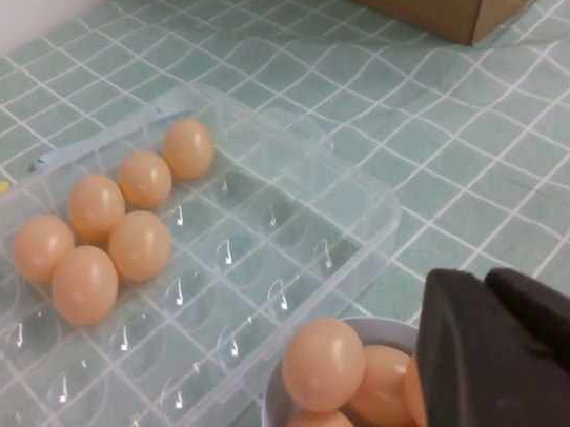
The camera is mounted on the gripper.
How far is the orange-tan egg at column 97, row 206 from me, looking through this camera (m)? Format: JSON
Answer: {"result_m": 0.454}
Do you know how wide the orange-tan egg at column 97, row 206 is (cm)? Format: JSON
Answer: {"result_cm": 4.1}
